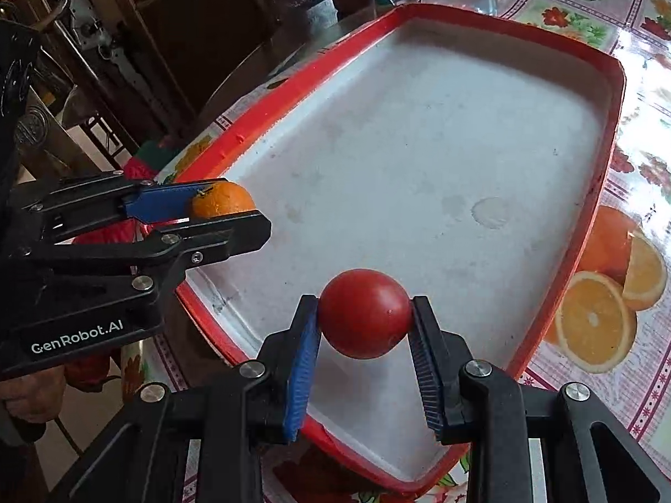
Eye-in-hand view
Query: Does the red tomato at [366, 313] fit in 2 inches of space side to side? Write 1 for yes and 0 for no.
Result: 1
